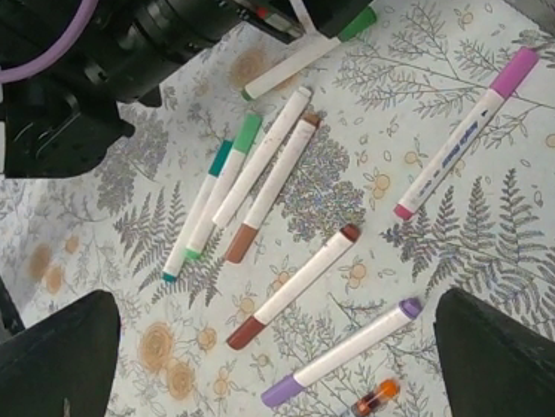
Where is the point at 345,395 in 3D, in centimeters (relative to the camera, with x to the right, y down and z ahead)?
(4.2, 11.5, 39.4)

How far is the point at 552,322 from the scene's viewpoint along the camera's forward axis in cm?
32.9

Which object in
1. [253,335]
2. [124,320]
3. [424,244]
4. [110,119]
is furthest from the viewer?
[124,320]

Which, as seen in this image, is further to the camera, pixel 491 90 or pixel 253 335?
pixel 253 335

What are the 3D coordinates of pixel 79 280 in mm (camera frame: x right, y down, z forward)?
(-187, 68, 608)

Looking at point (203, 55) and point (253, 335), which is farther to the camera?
point (203, 55)

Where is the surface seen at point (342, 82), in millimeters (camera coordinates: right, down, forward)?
(47, -91, 468)

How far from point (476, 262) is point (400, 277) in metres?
0.049

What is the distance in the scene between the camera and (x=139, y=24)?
1.232ft

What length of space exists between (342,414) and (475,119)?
192mm

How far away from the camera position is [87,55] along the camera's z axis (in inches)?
15.21

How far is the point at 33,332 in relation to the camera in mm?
113

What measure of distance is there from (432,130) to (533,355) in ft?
1.063

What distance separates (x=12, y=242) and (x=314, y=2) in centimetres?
48.5

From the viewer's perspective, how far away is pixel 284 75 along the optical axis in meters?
0.500

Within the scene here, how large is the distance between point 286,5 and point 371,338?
0.198 metres

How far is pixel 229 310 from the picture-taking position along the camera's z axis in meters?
0.474

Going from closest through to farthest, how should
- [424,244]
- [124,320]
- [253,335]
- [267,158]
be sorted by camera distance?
1. [424,244]
2. [253,335]
3. [267,158]
4. [124,320]

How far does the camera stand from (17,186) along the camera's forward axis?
73.7 centimetres

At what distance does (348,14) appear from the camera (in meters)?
0.374

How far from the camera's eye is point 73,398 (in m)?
0.114

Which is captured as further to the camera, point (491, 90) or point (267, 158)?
point (267, 158)

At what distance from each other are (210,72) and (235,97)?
0.158 feet
